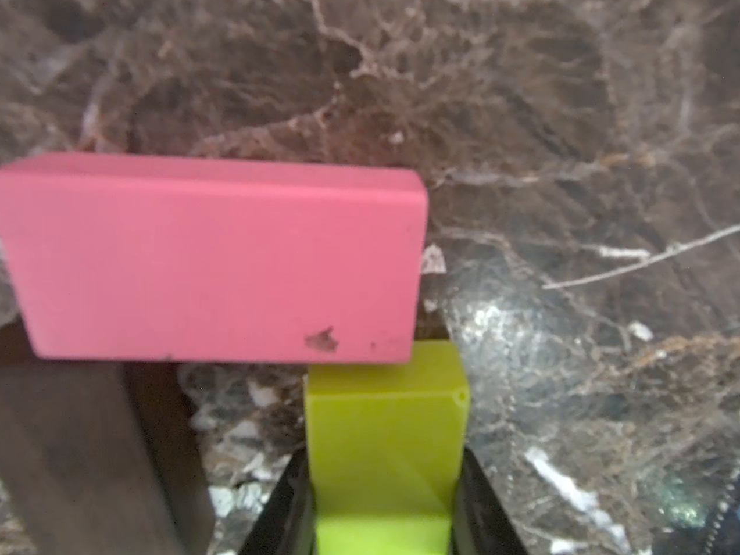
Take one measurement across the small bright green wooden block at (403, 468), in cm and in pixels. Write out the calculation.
Real span ≈ 2.9 cm
Edge pixels: (310, 468), (460, 468)
Apparent span = 460 − 310 = 150 px
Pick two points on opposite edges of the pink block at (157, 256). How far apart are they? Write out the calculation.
Real span ≈ 5.6 cm
Edge pixels: (3, 254), (419, 262)
Apparent span = √((419 − 3)² + (262 − 254)²) = 416 px
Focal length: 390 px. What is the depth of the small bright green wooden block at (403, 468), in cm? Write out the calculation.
Depth = focal length × real span ÷ apparent span = 390 × 2.9 ÷ 150 = 7.5 cm
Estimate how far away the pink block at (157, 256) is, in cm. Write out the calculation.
Depth = focal length × real span ÷ apparent span = 390 × 5.6 ÷ 416 = 5.2 cm
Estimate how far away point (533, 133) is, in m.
0.065
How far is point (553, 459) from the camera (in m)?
0.096
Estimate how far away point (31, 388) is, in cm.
6.1
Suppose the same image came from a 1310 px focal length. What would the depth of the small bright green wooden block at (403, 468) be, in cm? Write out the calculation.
Depth = focal length × real span ÷ apparent span = 1310 × 2.9 ÷ 150 = 25.3 cm
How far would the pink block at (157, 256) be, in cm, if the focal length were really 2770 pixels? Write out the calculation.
Depth = focal length × real span ÷ apparent span = 2770 × 5.6 ÷ 416 = 37.3 cm
